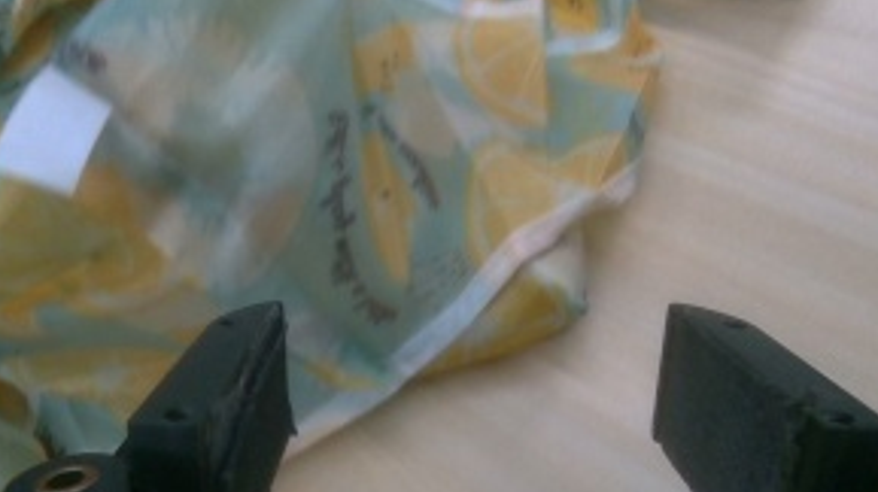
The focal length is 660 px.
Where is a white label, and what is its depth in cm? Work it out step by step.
Position in the image: (56, 119)
Opposite edges: (29, 180), (73, 83)
Size in the image = √((73 - 29)² + (180 - 83)²) = 107 px
Physical size ≈ 2.5 cm
Distance from the camera = focal length · physical size / size in the image = 660 · 2.5 / 107 = 15.4 cm
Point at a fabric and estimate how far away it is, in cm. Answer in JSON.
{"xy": [375, 92], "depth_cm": 17.6}
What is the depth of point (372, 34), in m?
0.177
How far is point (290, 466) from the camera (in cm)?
17.4
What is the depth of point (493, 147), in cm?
17.1
